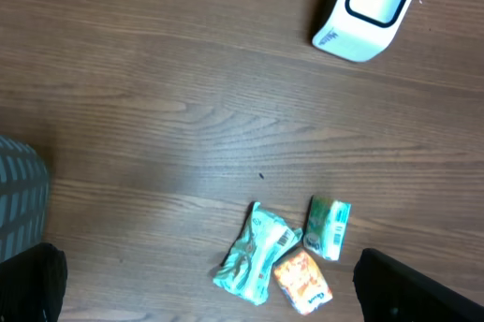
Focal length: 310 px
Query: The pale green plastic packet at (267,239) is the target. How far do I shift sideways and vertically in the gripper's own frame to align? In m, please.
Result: You'd move 0.078 meters right and 0.201 meters down.
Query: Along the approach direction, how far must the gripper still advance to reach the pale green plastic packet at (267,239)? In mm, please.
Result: Still 236 millimeters.
